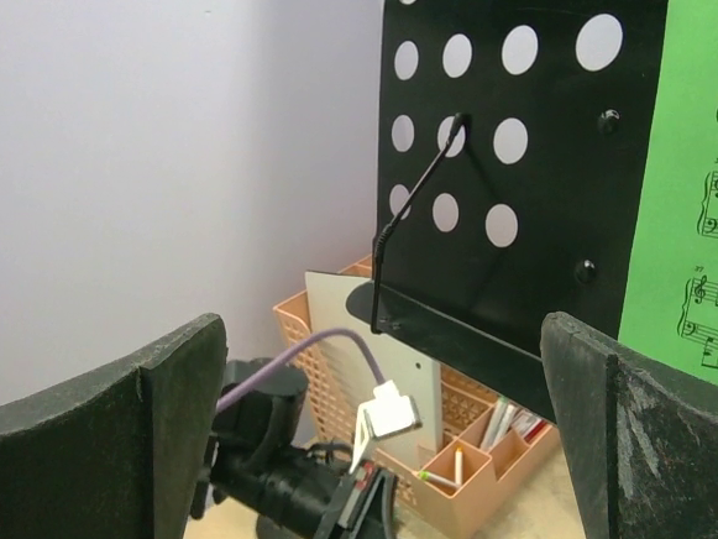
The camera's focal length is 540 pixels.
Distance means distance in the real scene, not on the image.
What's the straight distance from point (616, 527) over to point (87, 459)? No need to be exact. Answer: 9 cm
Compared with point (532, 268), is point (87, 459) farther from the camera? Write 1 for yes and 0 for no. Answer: 0
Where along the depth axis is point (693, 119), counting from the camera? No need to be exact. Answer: 18 cm
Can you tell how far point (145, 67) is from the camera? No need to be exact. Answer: 72 cm
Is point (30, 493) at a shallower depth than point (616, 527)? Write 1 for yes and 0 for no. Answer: 1
